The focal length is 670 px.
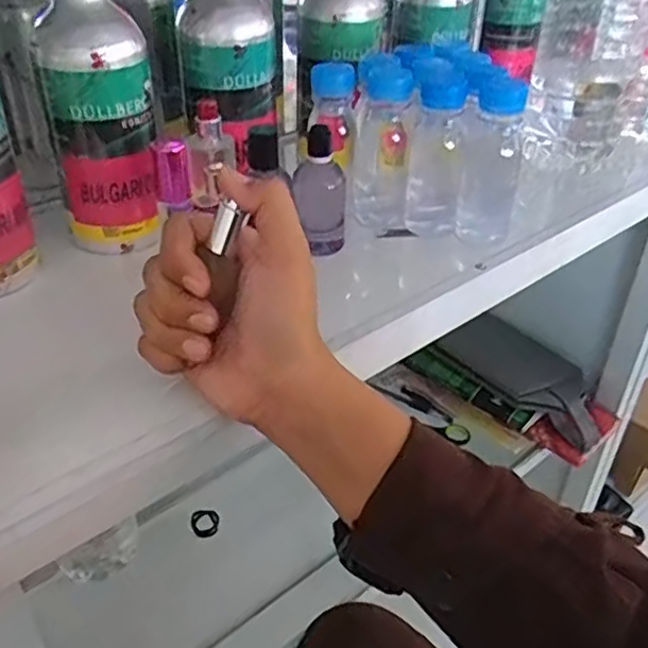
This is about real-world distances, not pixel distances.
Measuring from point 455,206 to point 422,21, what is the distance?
7.73 inches

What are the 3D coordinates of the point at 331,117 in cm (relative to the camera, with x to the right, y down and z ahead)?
(0.6, -15.3, 49.9)

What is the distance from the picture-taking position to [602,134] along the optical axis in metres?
0.586

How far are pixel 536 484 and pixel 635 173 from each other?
59.5cm

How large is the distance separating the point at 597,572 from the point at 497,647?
61 mm

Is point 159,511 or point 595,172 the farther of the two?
point 159,511

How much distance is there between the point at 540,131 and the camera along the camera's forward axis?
0.623m

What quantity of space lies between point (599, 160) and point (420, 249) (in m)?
0.204

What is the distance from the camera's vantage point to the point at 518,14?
2.187 feet

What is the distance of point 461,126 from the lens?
1.569 feet

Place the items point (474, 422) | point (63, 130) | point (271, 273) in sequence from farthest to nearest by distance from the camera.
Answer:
point (474, 422)
point (63, 130)
point (271, 273)

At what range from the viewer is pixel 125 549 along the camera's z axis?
71.4cm

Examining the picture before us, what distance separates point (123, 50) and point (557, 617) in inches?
16.06

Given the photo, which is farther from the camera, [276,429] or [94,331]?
[94,331]

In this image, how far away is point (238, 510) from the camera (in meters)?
0.744

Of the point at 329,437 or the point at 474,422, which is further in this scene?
the point at 474,422

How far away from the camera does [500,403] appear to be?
0.837 meters

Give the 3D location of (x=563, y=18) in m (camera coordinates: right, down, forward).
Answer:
(0.202, -0.257, 0.568)

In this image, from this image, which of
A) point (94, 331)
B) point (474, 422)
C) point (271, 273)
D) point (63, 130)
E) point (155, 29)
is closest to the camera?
point (271, 273)

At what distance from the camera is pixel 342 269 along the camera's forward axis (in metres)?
0.567

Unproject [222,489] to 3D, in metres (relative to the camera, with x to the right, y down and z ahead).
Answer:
(-0.112, 0.183, 0.747)

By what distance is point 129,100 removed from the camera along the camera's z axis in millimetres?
439

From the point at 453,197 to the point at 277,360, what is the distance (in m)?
0.250
